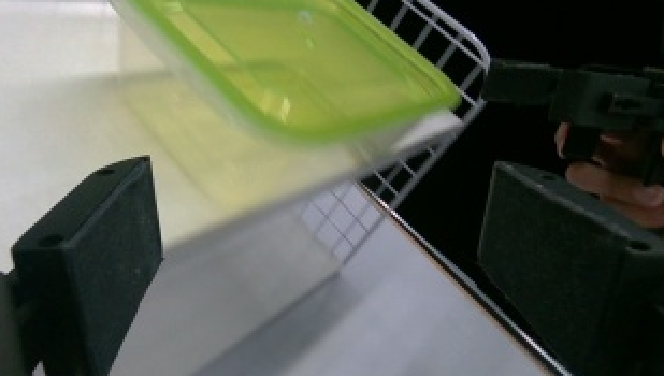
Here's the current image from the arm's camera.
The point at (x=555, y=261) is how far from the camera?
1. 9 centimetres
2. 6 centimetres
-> 1. 9 centimetres
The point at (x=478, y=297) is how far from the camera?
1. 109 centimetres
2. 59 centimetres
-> 2. 59 centimetres
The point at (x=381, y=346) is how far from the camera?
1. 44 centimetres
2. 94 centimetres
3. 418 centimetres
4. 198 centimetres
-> 1. 44 centimetres
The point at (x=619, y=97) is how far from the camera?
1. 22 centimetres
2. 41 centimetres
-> 1. 22 centimetres
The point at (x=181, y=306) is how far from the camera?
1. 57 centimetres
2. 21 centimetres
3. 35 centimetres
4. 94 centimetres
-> 3. 35 centimetres
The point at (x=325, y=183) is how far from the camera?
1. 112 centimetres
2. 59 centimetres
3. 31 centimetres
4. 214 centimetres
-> 3. 31 centimetres
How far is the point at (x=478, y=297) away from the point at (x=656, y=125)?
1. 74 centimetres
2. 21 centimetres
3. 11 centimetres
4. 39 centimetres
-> 4. 39 centimetres
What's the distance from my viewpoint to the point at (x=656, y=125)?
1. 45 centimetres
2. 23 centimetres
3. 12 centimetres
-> 2. 23 centimetres
